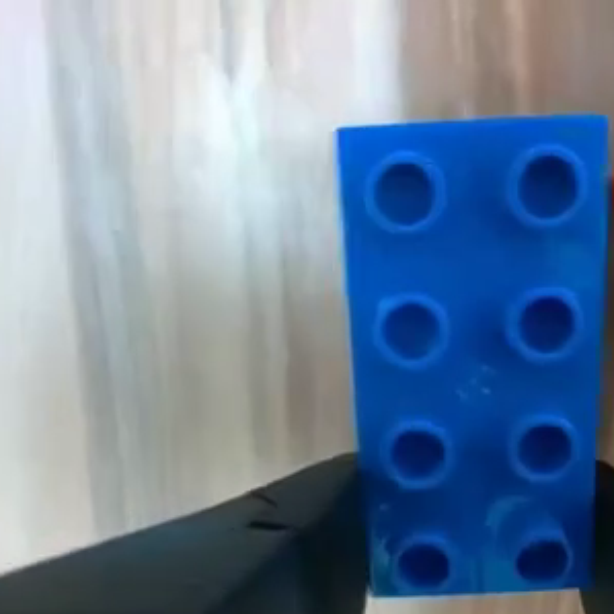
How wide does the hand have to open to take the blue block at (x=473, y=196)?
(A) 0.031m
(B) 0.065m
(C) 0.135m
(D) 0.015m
(A)
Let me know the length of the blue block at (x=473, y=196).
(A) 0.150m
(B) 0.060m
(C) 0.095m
(B)
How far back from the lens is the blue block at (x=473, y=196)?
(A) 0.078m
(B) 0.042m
(A)
